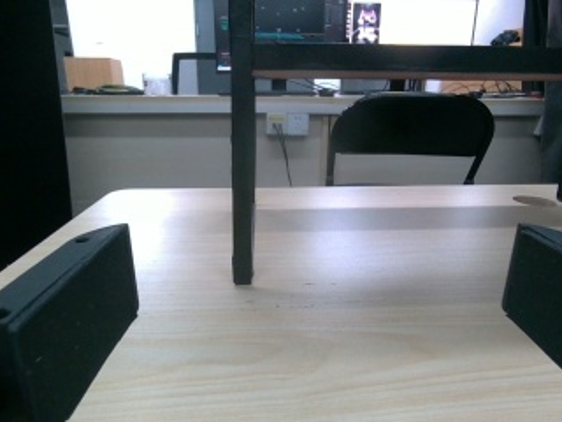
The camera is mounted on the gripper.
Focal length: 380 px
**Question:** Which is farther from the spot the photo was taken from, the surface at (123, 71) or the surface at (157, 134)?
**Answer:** The surface at (123, 71) is further away.

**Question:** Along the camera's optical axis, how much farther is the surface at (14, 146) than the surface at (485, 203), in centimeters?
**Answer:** Around 65 cm, I think.

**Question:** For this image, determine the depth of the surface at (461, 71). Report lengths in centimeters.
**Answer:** It's 27 cm away.

